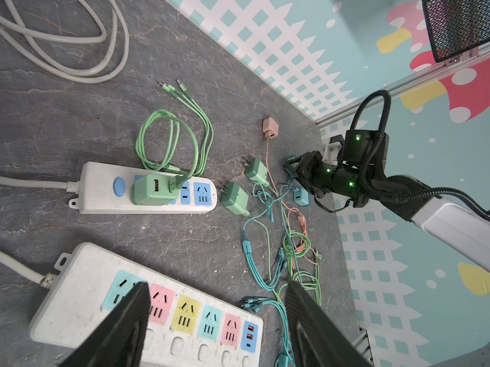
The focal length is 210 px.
Question: If the plug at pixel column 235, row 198 were knocked directly away from the round blue switch, would it slide toward the right or left edge of the picture?
Answer: right

Question: Splitting the photo down the middle, which half would be safe to throw away if the round blue switch is needed, left or right?
Answer: right

